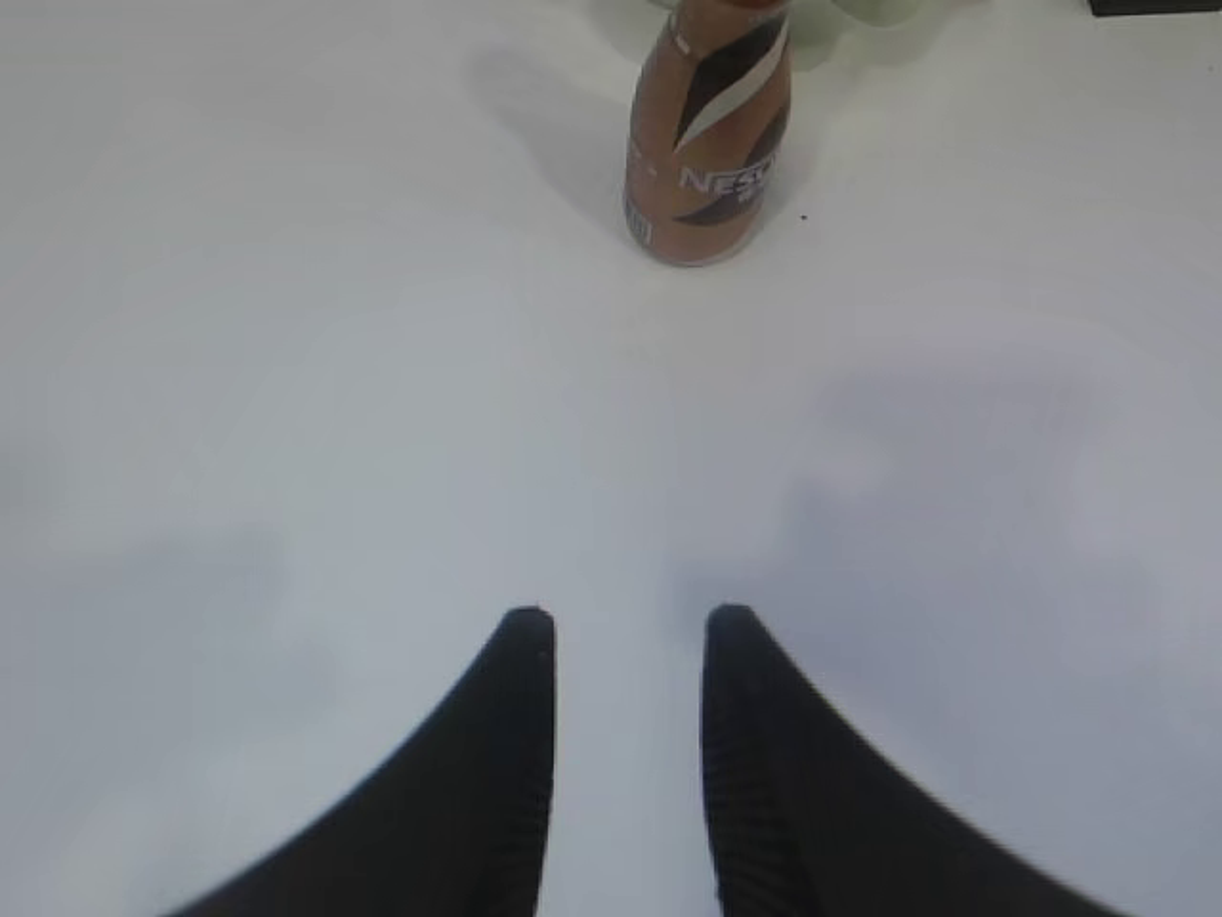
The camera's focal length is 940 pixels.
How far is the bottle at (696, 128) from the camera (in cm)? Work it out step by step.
Real size ≈ 5.5 cm
Opposite edges: (631, 120), (781, 139)
Size in pixels = sqrt((781 - 631)^2 + (139 - 120)^2) = 151 px
Distance = focal length * real size / size in pixels = 940 * 5.5 / 151 = 34.2 cm
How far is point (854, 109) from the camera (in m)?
0.44
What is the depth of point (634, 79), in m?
0.44
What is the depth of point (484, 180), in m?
0.42
